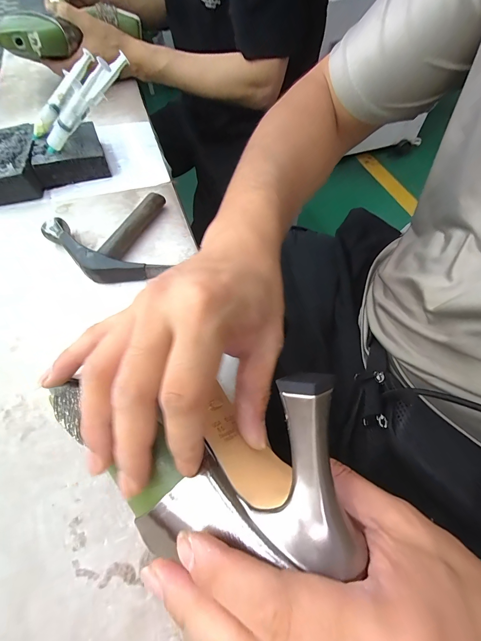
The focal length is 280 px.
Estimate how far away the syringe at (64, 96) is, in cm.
38.5
